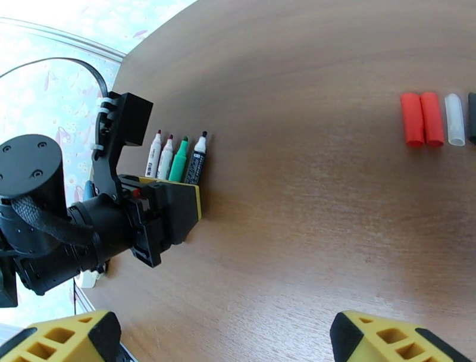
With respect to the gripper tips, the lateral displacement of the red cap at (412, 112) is 12.5cm to the right.
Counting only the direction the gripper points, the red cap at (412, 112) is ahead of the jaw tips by 8.7cm.
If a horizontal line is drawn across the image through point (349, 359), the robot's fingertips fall above it.
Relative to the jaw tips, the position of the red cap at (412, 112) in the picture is higher.
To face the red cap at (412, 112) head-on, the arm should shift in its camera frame up.
